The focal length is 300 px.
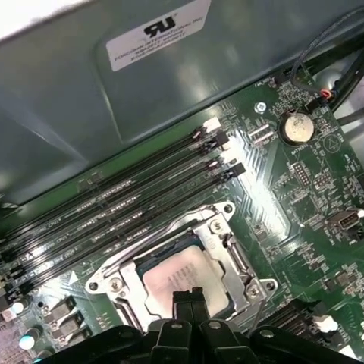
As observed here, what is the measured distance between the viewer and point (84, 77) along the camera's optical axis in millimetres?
79

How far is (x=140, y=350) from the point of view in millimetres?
96

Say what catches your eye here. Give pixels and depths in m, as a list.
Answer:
- cpu cover (227, 242): 0.184 m

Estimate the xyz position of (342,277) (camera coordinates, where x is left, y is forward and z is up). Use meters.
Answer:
(-0.104, 0.196, -0.062)

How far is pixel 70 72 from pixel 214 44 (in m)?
0.057

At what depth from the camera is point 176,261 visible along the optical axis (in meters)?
0.177

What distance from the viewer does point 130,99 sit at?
0.116m

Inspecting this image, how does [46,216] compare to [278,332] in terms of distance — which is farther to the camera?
[46,216]

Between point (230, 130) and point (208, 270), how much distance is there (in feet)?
0.292

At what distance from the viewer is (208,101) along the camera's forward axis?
7.35 inches

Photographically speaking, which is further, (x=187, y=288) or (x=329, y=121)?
(x=329, y=121)

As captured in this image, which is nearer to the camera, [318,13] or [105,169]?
[318,13]

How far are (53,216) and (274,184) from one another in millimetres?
139

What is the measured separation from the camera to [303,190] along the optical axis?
199 millimetres

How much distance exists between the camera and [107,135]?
0.468 feet

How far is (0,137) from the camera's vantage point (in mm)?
88

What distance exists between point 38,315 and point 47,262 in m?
0.031

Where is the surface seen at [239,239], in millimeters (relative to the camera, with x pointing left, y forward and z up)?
(-36, 191, -37)
